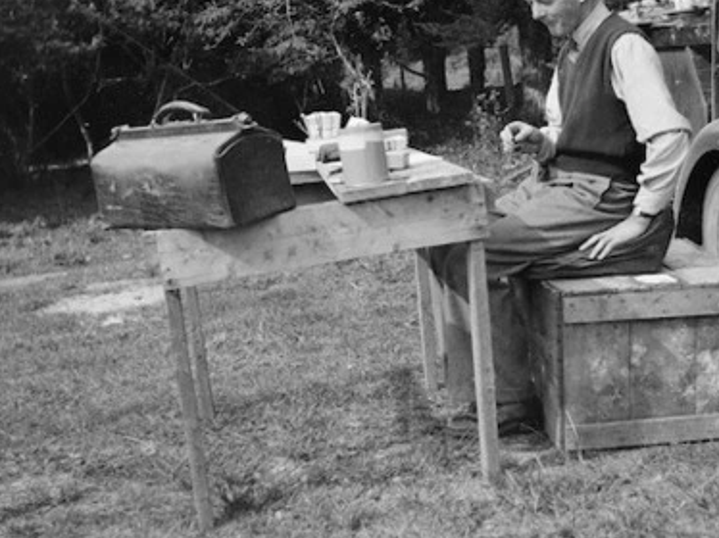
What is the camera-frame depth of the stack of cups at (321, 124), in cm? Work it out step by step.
Opposite edges: (300, 121), (342, 121)
Physical span across the view ≈ 17.7 cm
Span in pixels = 342 - 300 = 42 px
Focal length ≈ 950 px
Depth = focal length × physical span / span in pixels = 950 × 17.7 / 42 = 400.4 cm
